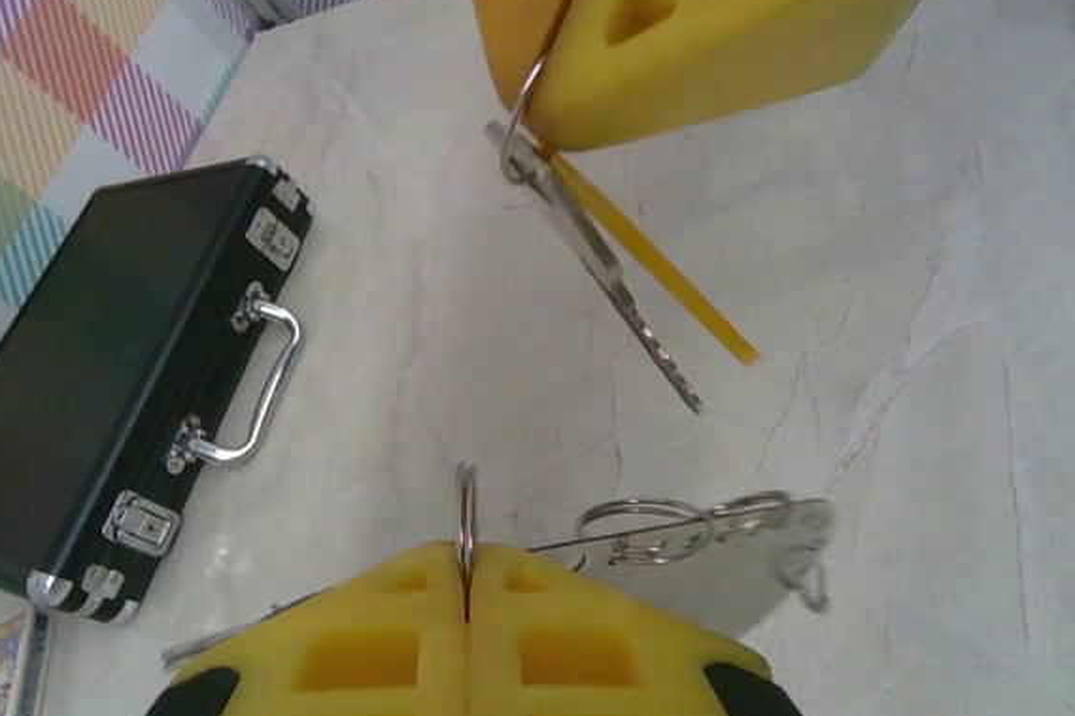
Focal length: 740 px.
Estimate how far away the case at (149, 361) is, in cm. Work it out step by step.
Actual size ≈ 29.2 cm
Edges: (5, 588), (275, 164)
Size in the image = √((275 − 5)² + (588 − 164)²) = 503 px
Distance from the camera = focal length × actual size ÷ size in the image = 740 × 29.2 ÷ 503 = 43.0 cm
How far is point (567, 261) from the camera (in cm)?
40.5
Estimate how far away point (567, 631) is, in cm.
7.2
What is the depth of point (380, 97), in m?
0.594
